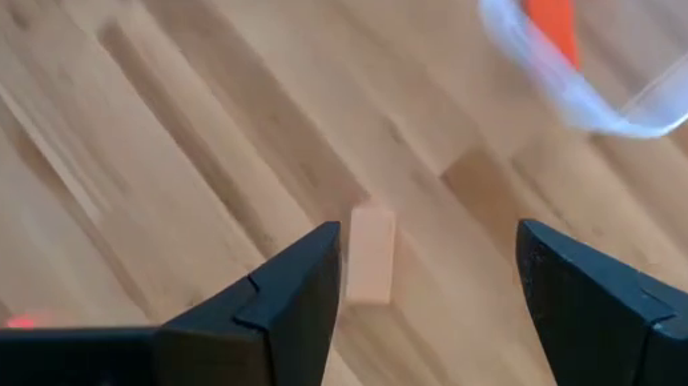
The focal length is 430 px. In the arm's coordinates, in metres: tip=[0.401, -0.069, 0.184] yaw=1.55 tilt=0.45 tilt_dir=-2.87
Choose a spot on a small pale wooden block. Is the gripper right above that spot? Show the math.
Small pale wooden block: pixel (374, 220)
Going straight down, the gripper lands at: (446, 210)
Gap right in the image ≈ -0.049 m
Gap up in the image ≈ -0.007 m
Image right, in the arm's axes = (cos(yaw), sin(yaw)) = (cos(1.55), sin(1.55)) = (0.021, 1.000)
Image up, in the arm's axes = (-sin(yaw), cos(yaw)) = (-1.000, 0.021)
Move = gap right × image right + gap up × image up = -0.049 × (0.021, 1.000) + (-0.007) × (-1.000, 0.021) = (0.006, -0.049) m
New position = tip + move = (0.401, -0.069) + (0.006, -0.049) = (0.407, -0.118) m
Distance to move = √(0.006² + (-0.049)²) = 0.049 m
Lined up (within 0.02 m)? 0.049 ≥ 0.02, so no
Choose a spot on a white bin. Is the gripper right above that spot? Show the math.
White bin: pixel (682, 15)
Going straight down, the gripper lands at: (446, 210)
Gap right in the image ≈ 0.161 m
Gap up in the image ≈ 0.132 m
Image right, in the arm's axes = (cos(yaw), sin(yaw)) = (cos(1.55), sin(1.55)) = (0.021, 1.000)
Image up, in the arm's axes = (-sin(yaw), cos(yaw)) = (-1.000, 0.021)
Move = gap right × image right + gap up × image up = 0.161 × (0.021, 1.000) + 0.132 × (-1.000, 0.021) = (-0.129, 0.164) m
New position = tip + move = (0.401, -0.069) + (-0.129, 0.164) = (0.272, 0.095) m
Distance to move = √((-0.129)² + 0.164²) = 0.209 m
Lined up (within 0.02 m)? 0.209 ≥ 0.02, so no
